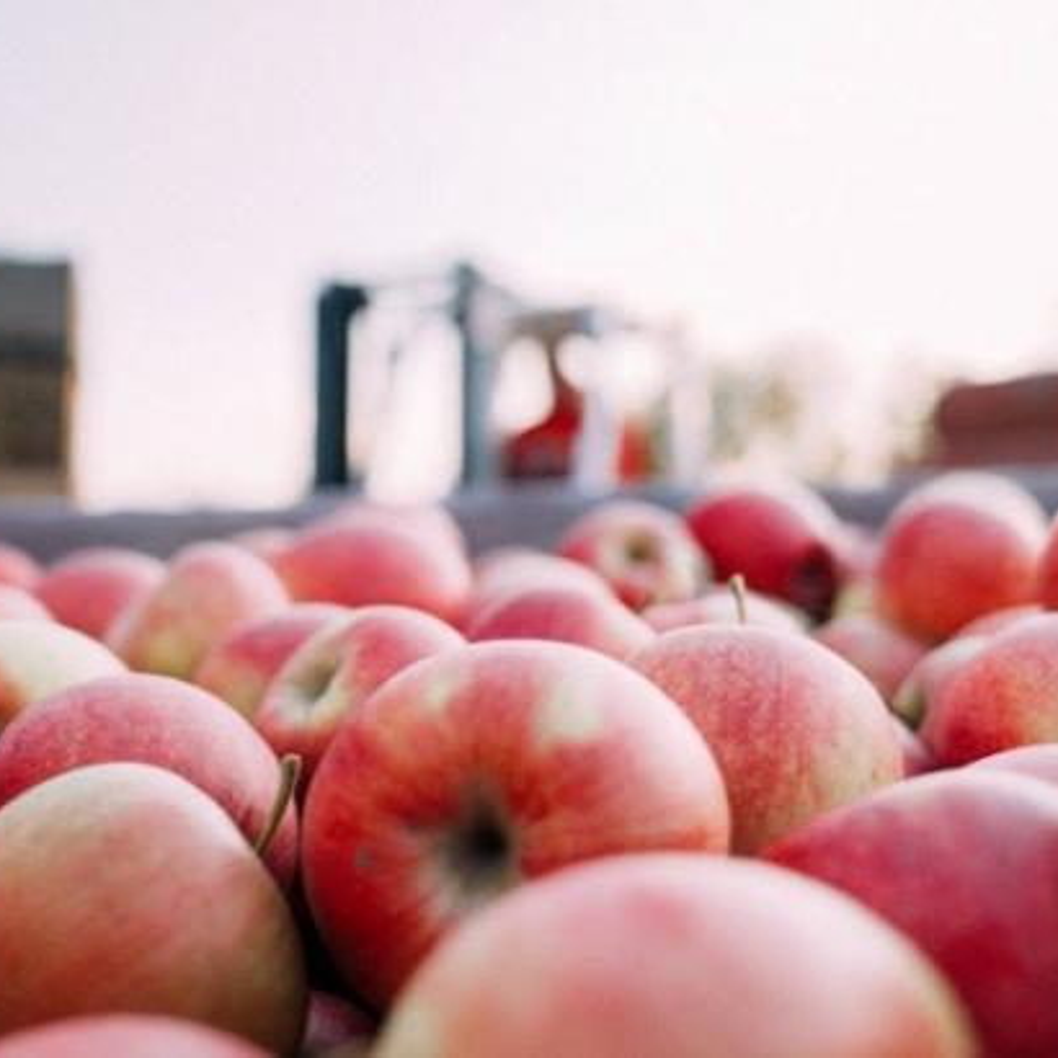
1. How long is the yellow-green apple near (494, 793), as best you can tell?
a) 13.5 centimetres
b) 7.2 centimetres
b)
2. What's the distance to the yellow-green apple near (494, 793) from the camera position?
a) 144.4 centimetres
b) 29.4 centimetres
c) 85.0 centimetres
d) 50.0 centimetres
b)
